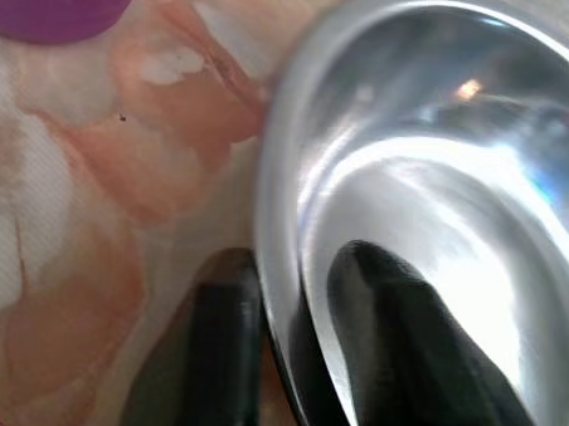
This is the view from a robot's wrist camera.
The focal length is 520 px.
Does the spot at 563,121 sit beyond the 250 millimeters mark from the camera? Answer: no
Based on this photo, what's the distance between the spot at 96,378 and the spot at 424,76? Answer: 122 millimeters
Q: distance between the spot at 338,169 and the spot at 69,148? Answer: 74 millimeters
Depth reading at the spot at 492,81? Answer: 165 millimeters
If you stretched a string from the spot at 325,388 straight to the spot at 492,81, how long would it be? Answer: 124 millimeters
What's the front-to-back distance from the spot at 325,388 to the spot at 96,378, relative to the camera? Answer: 25 millimeters
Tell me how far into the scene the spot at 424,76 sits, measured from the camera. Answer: 156 millimeters
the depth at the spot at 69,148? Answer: 125 millimeters
